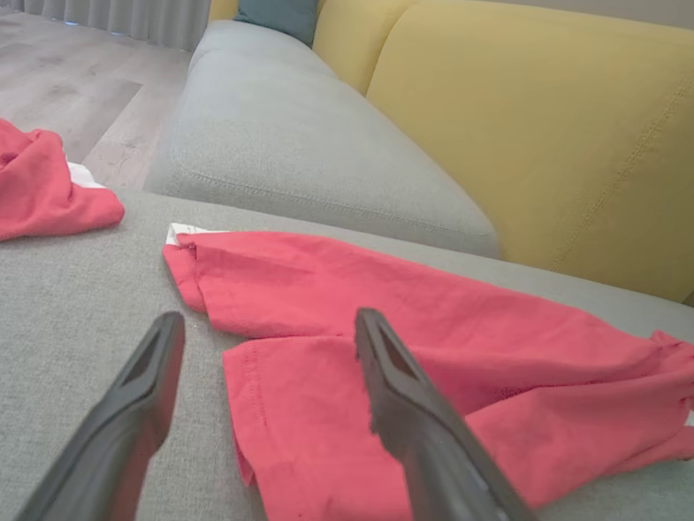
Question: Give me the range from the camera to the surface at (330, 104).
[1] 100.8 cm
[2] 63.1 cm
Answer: [1]

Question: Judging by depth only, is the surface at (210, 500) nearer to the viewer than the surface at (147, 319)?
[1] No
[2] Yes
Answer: [2]

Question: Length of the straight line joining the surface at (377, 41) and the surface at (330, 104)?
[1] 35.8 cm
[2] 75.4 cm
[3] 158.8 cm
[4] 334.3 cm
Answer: [2]

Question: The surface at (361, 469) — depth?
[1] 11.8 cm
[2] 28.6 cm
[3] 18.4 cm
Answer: [3]

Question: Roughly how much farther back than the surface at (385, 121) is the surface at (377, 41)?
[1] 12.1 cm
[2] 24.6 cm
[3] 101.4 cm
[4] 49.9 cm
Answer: [4]

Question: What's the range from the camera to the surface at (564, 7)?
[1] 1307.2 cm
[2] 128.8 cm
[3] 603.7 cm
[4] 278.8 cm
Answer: [2]

